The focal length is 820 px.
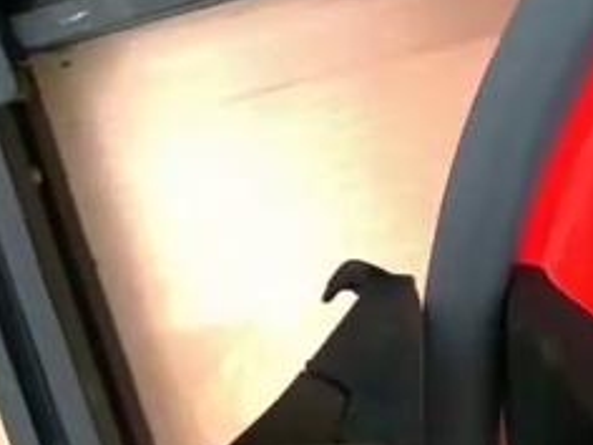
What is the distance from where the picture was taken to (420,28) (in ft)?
0.517

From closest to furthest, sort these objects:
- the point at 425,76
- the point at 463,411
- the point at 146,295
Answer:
the point at 463,411 < the point at 425,76 < the point at 146,295

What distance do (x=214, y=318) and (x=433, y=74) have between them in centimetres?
7.0

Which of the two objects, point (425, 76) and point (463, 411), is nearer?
point (463, 411)

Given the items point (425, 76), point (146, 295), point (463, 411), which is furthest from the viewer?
point (146, 295)

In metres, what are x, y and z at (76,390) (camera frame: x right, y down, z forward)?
(-0.044, 0.034, 0.174)

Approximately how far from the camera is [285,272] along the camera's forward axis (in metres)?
0.175

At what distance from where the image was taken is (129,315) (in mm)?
186

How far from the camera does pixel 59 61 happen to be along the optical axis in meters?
0.175

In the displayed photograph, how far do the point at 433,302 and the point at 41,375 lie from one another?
11.1 centimetres

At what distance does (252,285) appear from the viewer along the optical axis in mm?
177

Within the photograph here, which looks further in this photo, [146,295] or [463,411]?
[146,295]

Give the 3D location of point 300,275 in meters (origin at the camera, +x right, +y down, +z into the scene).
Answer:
(0.001, 0.011, 0.174)

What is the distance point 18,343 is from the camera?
17.8 centimetres

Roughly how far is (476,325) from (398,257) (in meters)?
0.073

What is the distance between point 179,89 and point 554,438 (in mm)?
114

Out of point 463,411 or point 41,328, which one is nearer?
point 463,411

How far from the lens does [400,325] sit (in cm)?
8.7

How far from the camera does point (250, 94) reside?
0.549ft

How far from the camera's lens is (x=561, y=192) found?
0.111 metres

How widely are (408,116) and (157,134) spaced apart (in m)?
0.053

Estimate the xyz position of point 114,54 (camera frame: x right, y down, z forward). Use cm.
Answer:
(-3.7, -3.5, 17.2)
